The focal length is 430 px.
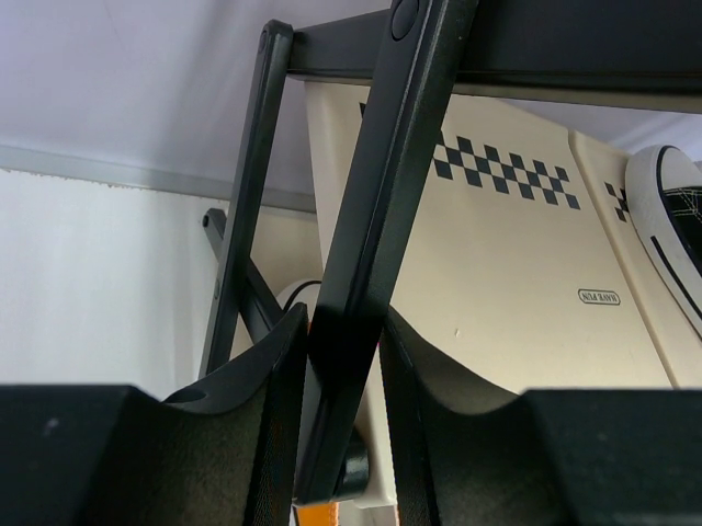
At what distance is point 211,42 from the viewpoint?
0.30m

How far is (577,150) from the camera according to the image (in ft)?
1.12

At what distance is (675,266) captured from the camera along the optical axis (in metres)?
0.32

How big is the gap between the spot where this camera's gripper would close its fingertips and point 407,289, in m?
0.06

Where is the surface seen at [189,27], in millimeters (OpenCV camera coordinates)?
(-109, -159, 286)

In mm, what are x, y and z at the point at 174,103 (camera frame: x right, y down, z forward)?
(-141, -129, 341)

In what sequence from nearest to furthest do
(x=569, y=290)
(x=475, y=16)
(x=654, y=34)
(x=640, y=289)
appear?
(x=654, y=34)
(x=475, y=16)
(x=569, y=290)
(x=640, y=289)

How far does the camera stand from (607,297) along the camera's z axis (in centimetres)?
27.7

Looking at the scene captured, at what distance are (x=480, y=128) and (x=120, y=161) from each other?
0.31 m

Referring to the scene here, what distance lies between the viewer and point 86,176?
37.0cm

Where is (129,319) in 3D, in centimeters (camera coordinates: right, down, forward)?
(-17.8, 4.3, 34.2)

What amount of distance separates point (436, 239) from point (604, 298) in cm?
13.6

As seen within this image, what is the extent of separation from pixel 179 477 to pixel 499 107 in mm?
322

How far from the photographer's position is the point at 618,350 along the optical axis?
25.8 cm

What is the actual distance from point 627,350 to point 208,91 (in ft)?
1.14

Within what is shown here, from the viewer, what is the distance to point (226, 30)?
29.3 centimetres

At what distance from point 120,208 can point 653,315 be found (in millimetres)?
427

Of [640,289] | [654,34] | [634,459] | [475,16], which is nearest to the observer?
[634,459]

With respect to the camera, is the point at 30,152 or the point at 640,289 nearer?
the point at 640,289

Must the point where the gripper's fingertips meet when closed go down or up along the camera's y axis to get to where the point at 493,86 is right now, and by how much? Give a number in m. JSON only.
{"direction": "up", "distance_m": 0.061}

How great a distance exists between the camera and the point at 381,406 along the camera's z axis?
0.16 meters

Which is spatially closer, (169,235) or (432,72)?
(432,72)

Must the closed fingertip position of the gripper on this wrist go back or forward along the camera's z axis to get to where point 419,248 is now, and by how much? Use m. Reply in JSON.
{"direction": "forward", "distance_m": 0.063}

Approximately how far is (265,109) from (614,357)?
241mm

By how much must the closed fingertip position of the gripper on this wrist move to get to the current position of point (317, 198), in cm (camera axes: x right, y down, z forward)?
(-1.2, -4.8, 4.5)

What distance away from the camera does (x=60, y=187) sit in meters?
0.36

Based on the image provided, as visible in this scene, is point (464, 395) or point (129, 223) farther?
point (129, 223)
